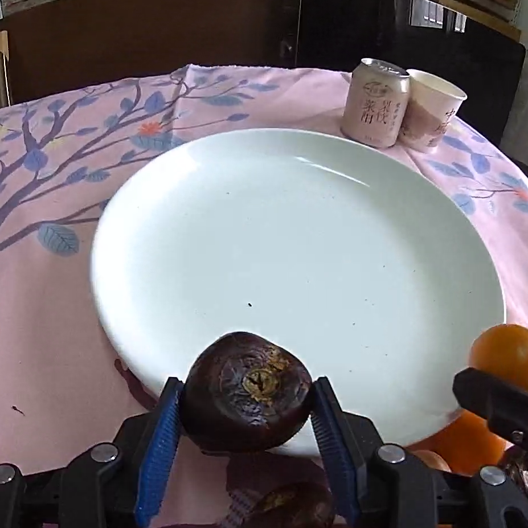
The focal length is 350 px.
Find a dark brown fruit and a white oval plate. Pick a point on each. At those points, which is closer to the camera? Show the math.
Dark brown fruit: pixel (246, 389), depth ≈ 11.0 cm
White oval plate: pixel (312, 243), depth ≈ 23.2 cm
Depths: 11.0 < 23.2
Answer: dark brown fruit
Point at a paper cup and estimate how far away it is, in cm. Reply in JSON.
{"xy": [436, 99], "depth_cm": 28.2}
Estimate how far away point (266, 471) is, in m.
0.151
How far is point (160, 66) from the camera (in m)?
0.850
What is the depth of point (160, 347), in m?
0.168
